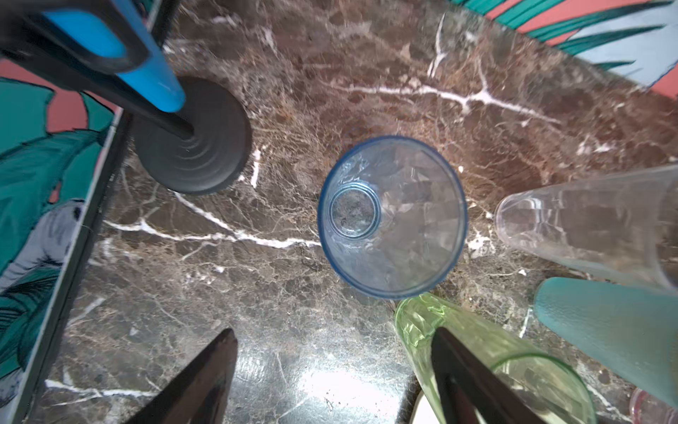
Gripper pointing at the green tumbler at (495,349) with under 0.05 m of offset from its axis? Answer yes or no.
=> no
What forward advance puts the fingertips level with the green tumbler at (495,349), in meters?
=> Still 0.03 m.
